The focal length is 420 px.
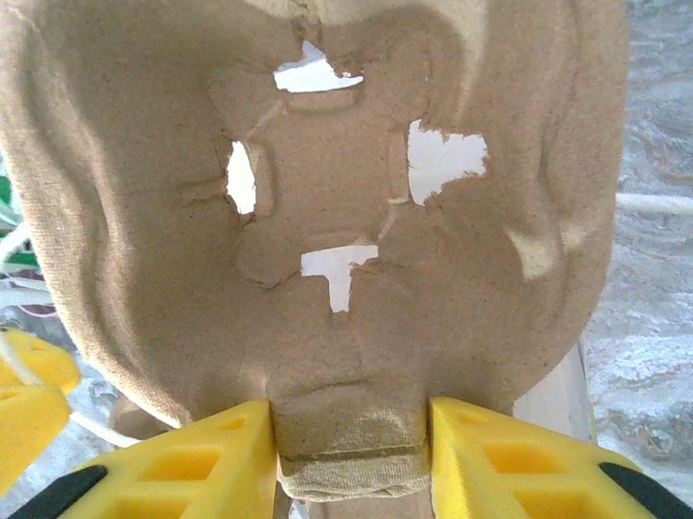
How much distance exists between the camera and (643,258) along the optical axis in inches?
13.99

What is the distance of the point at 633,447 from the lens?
1.111ft

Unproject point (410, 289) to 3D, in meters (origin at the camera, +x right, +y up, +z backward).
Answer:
(0.016, -0.007, -0.106)

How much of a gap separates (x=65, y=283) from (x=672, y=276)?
42.0 cm

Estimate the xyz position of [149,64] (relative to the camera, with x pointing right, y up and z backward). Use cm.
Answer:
(-3.9, 3.8, -8.2)

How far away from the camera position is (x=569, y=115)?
0.076m

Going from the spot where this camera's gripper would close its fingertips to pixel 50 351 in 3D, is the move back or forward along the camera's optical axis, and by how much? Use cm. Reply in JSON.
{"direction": "forward", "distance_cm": 7.3}

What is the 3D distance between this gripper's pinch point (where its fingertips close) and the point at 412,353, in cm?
2.0

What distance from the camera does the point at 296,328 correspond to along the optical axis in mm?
101

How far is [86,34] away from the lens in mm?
72

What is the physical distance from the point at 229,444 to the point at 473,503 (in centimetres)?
4.0

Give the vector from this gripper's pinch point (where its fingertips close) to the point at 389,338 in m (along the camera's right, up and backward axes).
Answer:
(0.008, 0.017, -0.003)

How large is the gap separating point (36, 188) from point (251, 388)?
0.057m

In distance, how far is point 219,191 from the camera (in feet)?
0.336

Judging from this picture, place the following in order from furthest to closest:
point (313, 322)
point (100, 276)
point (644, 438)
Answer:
point (644, 438) > point (313, 322) > point (100, 276)

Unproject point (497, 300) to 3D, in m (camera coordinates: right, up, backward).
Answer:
(0.034, -0.009, -0.095)

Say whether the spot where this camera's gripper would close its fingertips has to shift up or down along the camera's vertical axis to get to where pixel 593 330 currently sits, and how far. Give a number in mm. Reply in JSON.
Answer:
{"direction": "down", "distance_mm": 25}

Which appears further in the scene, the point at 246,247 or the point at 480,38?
the point at 246,247

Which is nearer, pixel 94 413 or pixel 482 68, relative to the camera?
pixel 482 68

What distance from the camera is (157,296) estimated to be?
0.089 metres

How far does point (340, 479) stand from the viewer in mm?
88

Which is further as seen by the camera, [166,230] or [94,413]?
[94,413]

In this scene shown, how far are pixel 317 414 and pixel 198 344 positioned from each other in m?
0.031

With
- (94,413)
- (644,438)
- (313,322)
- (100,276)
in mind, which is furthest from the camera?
(94,413)

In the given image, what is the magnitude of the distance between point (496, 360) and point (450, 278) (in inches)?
0.88

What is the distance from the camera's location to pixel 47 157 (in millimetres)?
72

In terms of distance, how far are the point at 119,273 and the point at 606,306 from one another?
386 millimetres
